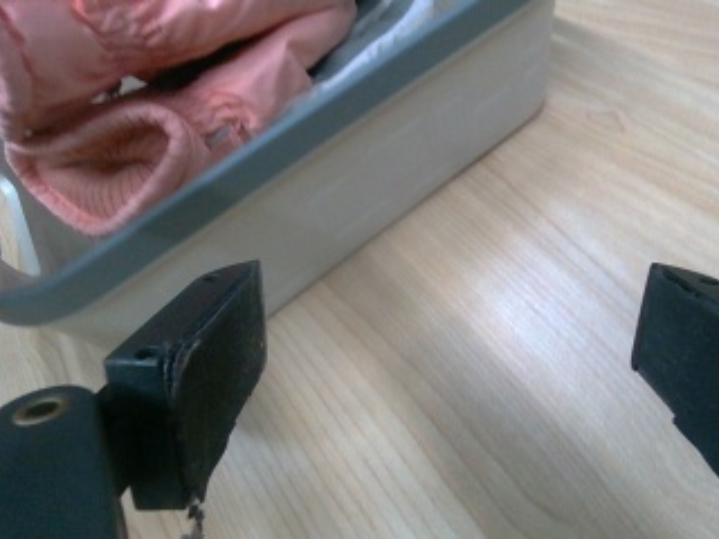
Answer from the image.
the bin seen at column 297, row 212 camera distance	0.193 m
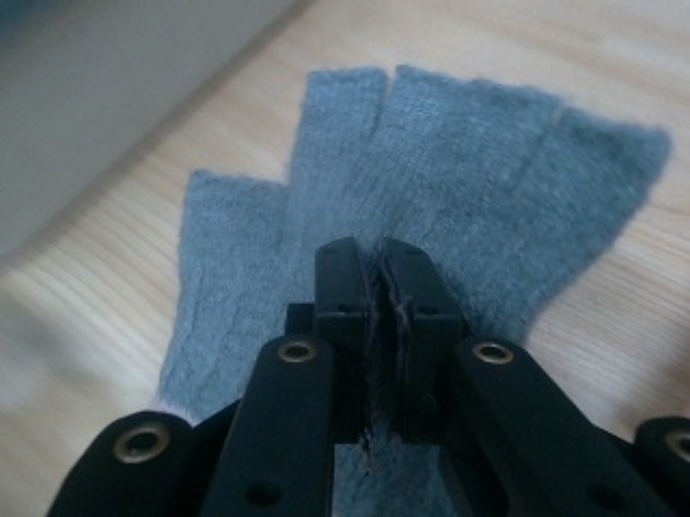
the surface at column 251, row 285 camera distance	0.171 m
